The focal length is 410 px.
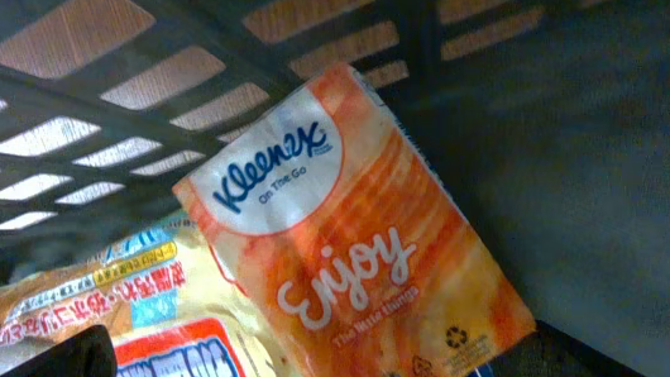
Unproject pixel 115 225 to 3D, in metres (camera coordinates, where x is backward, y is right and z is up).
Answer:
(-0.172, -0.094, -0.016)

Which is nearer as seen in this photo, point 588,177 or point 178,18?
point 178,18

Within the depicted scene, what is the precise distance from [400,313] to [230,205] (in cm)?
4.6

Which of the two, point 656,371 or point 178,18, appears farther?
point 656,371

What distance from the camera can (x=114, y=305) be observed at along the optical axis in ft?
0.460

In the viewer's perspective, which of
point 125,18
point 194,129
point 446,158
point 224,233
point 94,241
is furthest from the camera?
point 94,241

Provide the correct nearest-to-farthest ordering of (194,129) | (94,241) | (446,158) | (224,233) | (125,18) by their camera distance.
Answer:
(125,18), (224,233), (194,129), (446,158), (94,241)

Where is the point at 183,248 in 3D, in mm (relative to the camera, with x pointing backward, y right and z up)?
(-133, -50, -20)

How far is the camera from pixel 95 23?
0.230ft

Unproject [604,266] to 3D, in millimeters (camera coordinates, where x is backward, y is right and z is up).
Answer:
(-133, 87, -25)

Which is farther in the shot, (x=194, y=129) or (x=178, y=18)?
(x=194, y=129)

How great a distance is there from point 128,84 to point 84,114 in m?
0.017

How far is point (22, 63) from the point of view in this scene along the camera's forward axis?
0.242 feet

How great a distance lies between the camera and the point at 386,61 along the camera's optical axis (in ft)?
0.375

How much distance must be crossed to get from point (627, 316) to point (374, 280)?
94 mm

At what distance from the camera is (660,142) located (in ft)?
0.423

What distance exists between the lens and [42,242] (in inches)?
7.14

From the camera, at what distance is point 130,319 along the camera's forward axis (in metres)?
0.140

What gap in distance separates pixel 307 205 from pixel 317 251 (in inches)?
0.42

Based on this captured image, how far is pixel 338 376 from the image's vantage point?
3.69 inches

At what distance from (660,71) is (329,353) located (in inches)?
5.00

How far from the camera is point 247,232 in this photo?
9.5 centimetres
